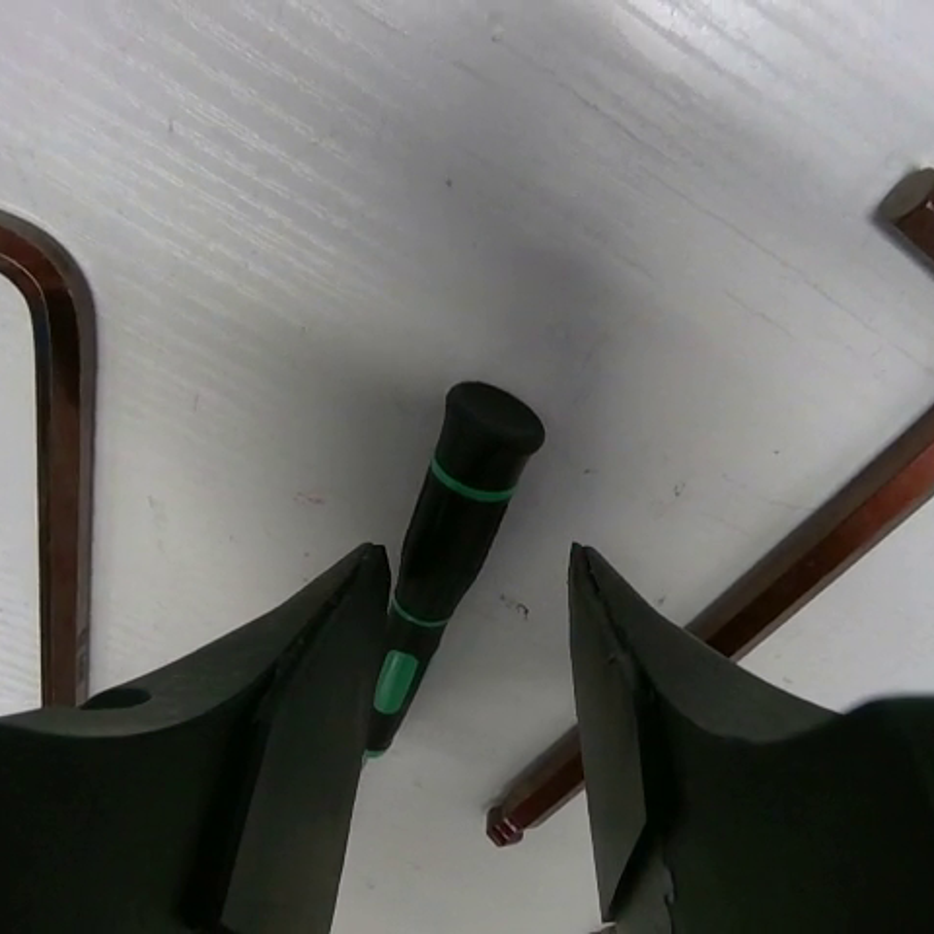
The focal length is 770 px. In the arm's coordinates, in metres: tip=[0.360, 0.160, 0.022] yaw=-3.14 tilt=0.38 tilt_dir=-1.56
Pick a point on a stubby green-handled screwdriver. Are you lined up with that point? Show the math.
Stubby green-handled screwdriver: pixel (493, 432)
Spot straight below the gripper: (476, 563)
Gap right in the picture ≈ 0.003 m
Gap up in the picture ≈ 0.031 m
Picture right, in the arm's axes = (cos(yaw), sin(yaw)) = (cos(-3.14), sin(-3.14)) = (-1.000, -0.002)
Picture up, in the arm's axes = (-sin(yaw), cos(yaw)) = (0.002, -1.000)
Move = gap right × picture right + gap up × picture up = 0.003 × (-1.000, -0.002) + 0.031 × (0.002, -1.000) = (-0.003, -0.031) m
Target = tip + move = (0.360, 0.160) + (-0.003, -0.031) = (0.357, 0.129) m
Distance to move = √((-0.003)² + (-0.031)²) = 0.031 m
Lined up (within 0.02 m)? 0.031 ≥ 0.02, so no
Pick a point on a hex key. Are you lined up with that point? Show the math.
Hex key: pixel (929, 213)
Spot straight below the gripper: (476, 563)
Gap right in the picture ≈ 0.072 m
Gap up in the picture ≈ 0.067 m
Picture right, in the arm's axes = (cos(yaw), sin(yaw)) = (cos(-3.14), sin(-3.14)) = (-1.000, -0.002)
Picture up, in the arm's axes = (-sin(yaw), cos(yaw)) = (0.002, -1.000)
Move = gap right × picture right + gap up × picture up = 0.072 × (-1.000, -0.002) + 0.067 × (0.002, -1.000) = (-0.072, -0.067) m
Target = tip + move = (0.360, 0.160) + (-0.072, -0.067) = (0.288, 0.093) m
Distance to move = √((-0.072)² + (-0.067)²) = 0.098 m
Lined up (within 0.02 m)? 0.098 ≥ 0.02, so no
